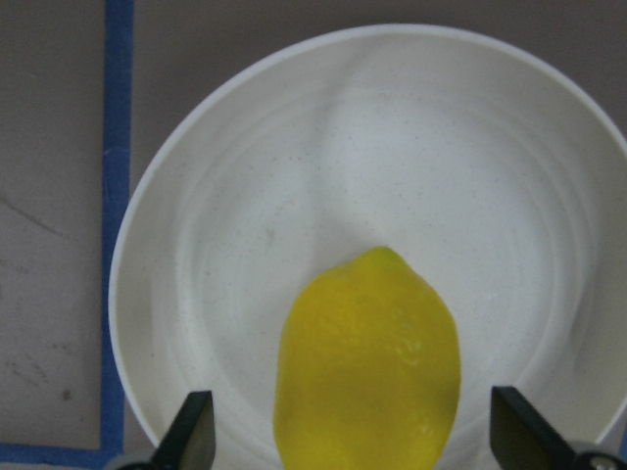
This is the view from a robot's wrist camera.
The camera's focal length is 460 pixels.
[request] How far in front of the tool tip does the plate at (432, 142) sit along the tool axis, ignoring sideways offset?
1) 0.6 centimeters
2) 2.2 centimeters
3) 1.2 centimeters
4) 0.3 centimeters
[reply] 2
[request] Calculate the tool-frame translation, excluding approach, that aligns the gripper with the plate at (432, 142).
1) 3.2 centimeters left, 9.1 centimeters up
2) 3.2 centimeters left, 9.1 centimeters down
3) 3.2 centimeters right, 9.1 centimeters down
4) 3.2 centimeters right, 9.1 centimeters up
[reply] 4
